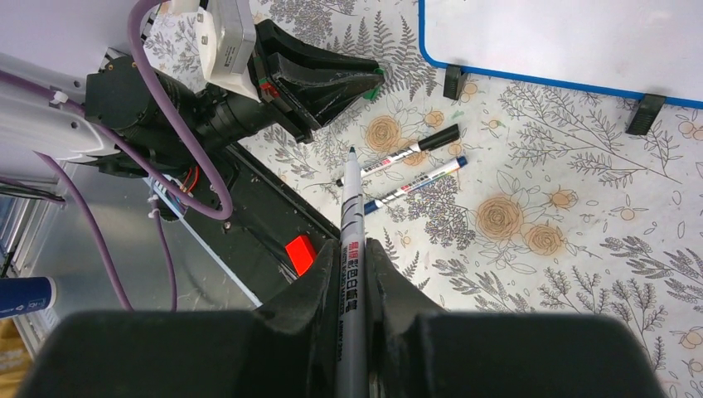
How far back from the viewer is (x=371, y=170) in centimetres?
38.1

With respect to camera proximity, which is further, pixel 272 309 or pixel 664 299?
pixel 664 299

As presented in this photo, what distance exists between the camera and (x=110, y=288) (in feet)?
1.942

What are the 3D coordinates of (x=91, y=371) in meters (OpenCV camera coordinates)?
(-0.022, 0.014, 0.030)

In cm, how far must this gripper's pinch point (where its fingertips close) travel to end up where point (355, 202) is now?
2.1

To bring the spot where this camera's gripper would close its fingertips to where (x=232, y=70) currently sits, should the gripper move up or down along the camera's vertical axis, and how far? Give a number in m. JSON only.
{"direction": "up", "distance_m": 0.116}

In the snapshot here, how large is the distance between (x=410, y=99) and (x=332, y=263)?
0.300 meters

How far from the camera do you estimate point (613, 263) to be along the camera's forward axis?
288 mm

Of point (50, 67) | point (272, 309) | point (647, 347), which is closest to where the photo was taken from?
point (647, 347)

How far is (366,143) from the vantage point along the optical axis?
395 mm

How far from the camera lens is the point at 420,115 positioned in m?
0.369

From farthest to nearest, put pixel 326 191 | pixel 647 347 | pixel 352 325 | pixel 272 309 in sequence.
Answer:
pixel 326 191, pixel 352 325, pixel 272 309, pixel 647 347

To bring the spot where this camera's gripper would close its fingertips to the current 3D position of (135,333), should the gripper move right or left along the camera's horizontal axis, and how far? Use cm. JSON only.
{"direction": "left", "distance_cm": 1.9}

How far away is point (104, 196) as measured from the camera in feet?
2.024

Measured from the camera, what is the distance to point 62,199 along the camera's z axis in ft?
2.218

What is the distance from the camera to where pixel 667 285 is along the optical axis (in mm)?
272

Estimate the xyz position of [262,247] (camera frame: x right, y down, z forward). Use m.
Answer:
(-0.115, 0.055, 0.447)

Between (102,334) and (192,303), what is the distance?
1.727ft

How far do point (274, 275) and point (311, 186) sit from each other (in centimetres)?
11.8

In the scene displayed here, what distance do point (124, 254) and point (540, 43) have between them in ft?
2.092

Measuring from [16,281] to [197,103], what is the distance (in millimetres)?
597

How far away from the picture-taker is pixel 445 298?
0.346 m

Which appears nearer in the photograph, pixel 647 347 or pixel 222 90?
pixel 647 347

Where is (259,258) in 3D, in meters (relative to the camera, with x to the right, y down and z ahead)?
(-0.118, 0.069, 0.448)

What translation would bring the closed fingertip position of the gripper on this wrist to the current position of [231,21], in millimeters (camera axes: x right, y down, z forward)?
(-80, -139, 86)

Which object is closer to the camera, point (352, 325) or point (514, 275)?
point (352, 325)

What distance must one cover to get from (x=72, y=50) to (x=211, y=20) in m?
0.558
